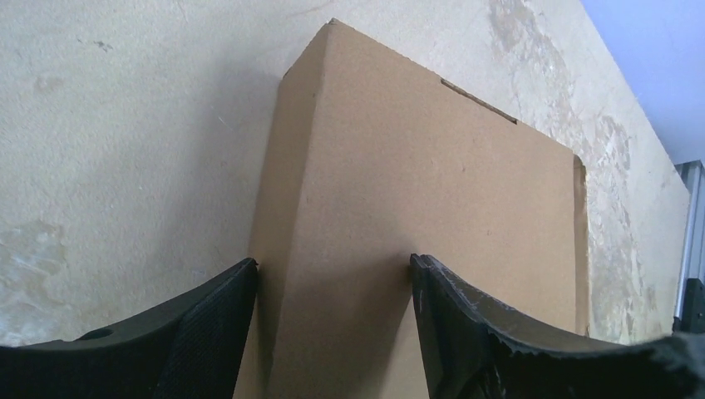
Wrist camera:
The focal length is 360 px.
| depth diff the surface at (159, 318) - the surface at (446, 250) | -7 cm |
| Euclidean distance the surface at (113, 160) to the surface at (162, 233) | 4 cm |
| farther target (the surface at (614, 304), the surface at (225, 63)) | the surface at (614, 304) |
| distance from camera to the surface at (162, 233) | 16 cm |
